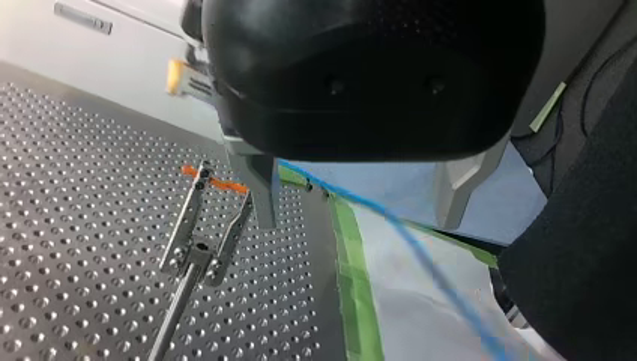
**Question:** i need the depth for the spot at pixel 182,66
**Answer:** 34.5 cm.

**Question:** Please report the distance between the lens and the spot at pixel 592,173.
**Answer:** 66.5 cm.

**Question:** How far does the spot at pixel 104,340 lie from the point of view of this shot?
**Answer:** 30.8 cm.

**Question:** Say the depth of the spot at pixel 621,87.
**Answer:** 68.4 cm.

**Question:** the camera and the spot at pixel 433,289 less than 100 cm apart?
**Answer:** Yep.

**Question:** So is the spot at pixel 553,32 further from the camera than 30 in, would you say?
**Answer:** Yep.

